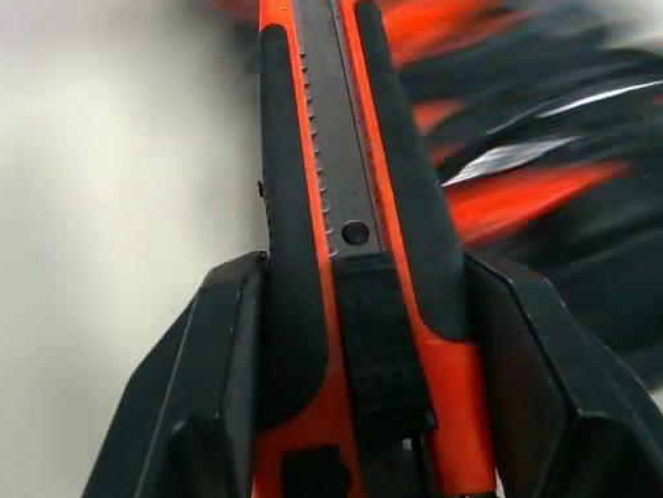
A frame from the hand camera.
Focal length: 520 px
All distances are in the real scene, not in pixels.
Give an estimate of the distance between the spot at x=617, y=385 and the spot at x=320, y=205. -> Around 6 centimeters.
What's the camera-distance offset of the spot at x=320, y=205 beyond the spot at x=482, y=406? -> Around 2 centimeters.
Estimate the camera's range to the spot at x=617, y=385. -> Around 6 centimeters.
Estimate the true distance between the knife at pixel x=350, y=227 and the spot at x=283, y=354. -> Around 3 centimeters.
What distance separates the spot at x=378, y=138 from the camera? -> Around 11 centimeters.
The spot at x=96, y=300 is how far from the spot at x=473, y=292? -> Around 9 centimeters.
Which object lies further away from the lens, the spot at x=96, y=300 or the knife at pixel x=350, y=227? -> The spot at x=96, y=300.
